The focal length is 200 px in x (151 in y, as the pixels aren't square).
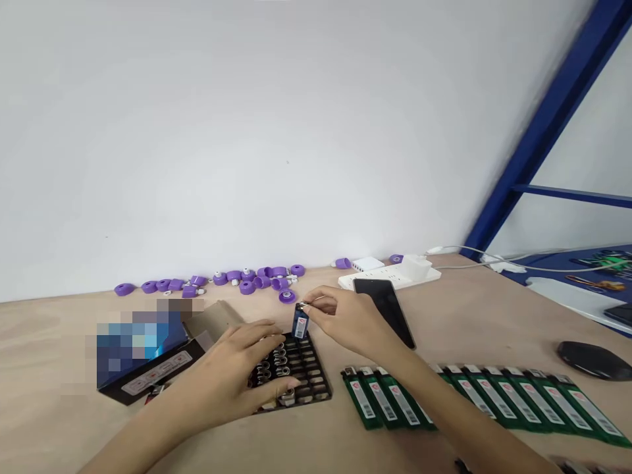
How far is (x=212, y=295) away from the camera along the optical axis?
466 millimetres

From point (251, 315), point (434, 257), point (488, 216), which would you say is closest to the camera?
point (251, 315)

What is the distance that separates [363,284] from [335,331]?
0.816 feet

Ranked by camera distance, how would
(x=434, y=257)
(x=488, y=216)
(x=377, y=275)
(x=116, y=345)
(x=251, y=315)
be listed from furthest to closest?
(x=434, y=257), (x=488, y=216), (x=377, y=275), (x=251, y=315), (x=116, y=345)

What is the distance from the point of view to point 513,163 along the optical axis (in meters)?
0.515

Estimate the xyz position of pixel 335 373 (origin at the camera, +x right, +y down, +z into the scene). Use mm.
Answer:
(26, 273, 323)

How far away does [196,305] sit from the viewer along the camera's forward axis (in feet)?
1.383

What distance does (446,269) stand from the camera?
60.6cm

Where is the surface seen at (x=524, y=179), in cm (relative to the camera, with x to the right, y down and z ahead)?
(42.8, -16.1, 53.1)

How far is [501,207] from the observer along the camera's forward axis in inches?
22.51

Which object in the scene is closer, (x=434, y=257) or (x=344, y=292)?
(x=344, y=292)

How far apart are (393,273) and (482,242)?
0.284 m

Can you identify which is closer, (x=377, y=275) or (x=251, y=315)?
(x=251, y=315)

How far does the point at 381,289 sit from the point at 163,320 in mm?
451

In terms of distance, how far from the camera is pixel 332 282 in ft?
1.825

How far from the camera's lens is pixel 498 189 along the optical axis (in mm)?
552

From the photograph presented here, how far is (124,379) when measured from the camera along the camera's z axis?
0.753 ft

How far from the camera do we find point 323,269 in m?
0.598

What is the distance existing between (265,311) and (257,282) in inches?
3.62

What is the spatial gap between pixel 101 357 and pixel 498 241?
1.001 m

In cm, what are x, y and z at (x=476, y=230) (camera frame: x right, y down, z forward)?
(40.8, -2.3, 63.5)

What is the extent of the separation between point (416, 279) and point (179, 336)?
49.3 centimetres

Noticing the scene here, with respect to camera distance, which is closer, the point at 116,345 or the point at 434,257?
the point at 116,345
